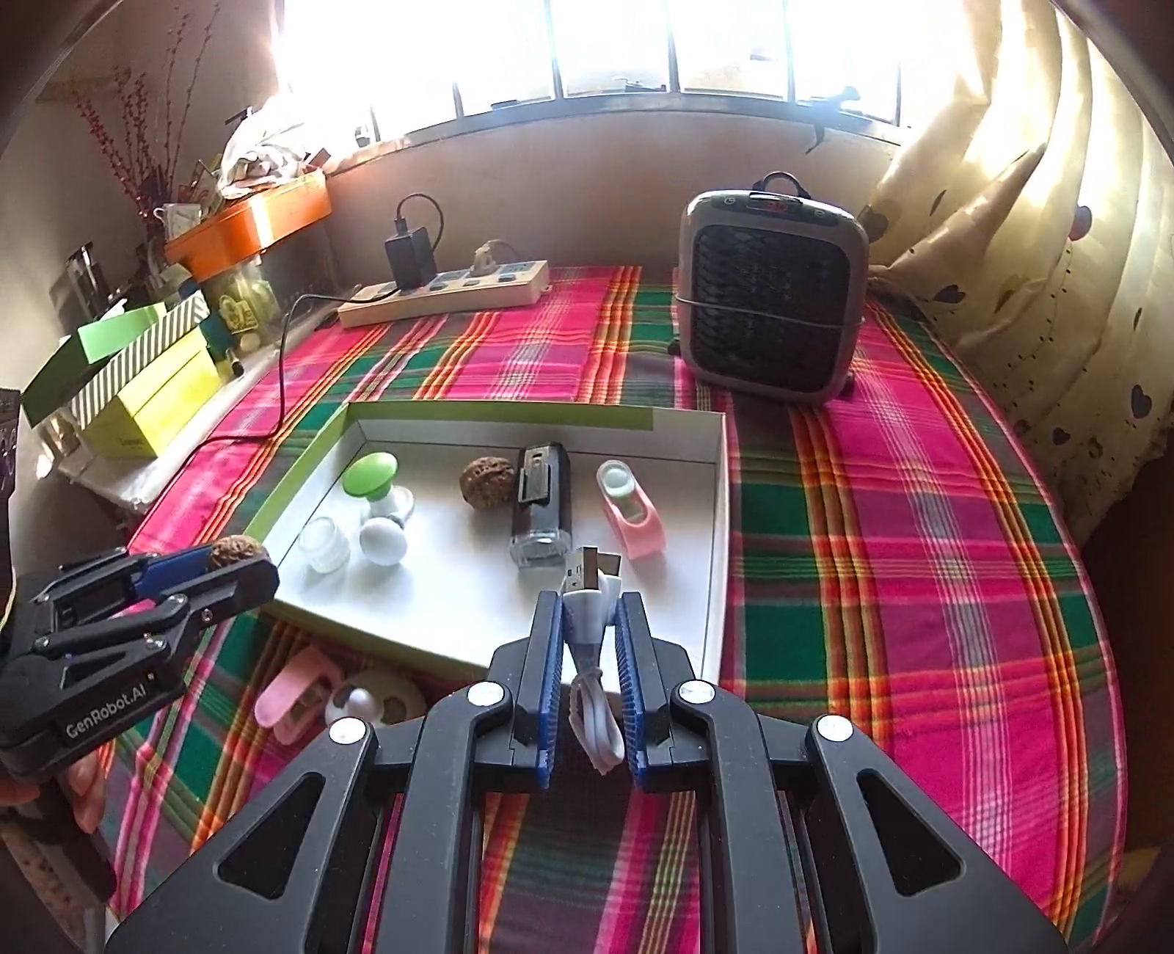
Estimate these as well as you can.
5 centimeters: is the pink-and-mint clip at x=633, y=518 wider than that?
No
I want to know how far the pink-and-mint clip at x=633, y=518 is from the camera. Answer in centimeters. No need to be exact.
20 centimeters
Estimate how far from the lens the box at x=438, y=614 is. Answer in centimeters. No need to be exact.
20 centimeters
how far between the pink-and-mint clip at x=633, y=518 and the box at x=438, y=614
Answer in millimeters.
100 millimeters
